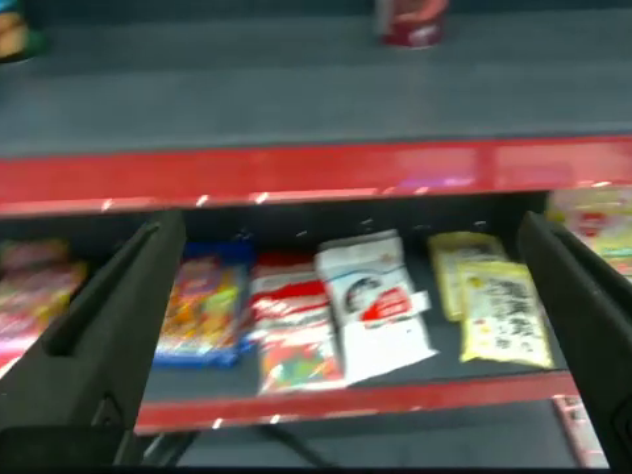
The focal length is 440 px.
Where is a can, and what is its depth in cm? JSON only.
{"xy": [420, 30], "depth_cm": 44.9}
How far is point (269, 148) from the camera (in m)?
0.330
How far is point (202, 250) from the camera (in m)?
0.769
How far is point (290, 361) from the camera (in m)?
0.641
